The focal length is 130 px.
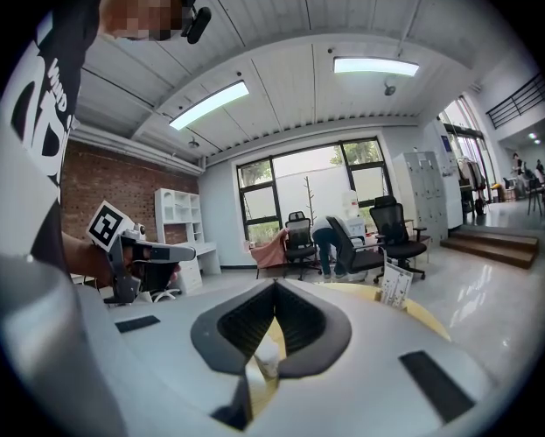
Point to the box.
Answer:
[394,283]

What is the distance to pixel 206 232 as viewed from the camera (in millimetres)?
3341

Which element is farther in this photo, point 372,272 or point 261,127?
point 261,127

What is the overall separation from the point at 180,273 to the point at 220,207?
1831mm

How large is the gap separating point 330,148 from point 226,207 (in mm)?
2944

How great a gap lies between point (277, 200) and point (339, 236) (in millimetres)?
2051

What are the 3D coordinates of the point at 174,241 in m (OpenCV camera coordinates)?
(-2.160, 0.513, 2.519)

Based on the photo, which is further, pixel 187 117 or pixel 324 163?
pixel 324 163

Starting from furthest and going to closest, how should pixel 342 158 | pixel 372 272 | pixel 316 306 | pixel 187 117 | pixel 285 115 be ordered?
pixel 342 158
pixel 285 115
pixel 372 272
pixel 187 117
pixel 316 306

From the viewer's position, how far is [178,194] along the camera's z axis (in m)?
2.565

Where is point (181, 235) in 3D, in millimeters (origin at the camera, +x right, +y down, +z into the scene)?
(-2114, 396, 2719)

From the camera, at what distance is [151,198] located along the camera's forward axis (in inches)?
83.15

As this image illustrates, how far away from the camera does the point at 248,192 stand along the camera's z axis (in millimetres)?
3382

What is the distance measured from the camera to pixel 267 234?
3249 millimetres

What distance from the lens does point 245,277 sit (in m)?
2.583

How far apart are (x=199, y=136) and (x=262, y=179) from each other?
178.2 cm

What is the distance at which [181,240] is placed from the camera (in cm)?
269.6

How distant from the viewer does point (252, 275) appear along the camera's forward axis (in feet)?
8.708
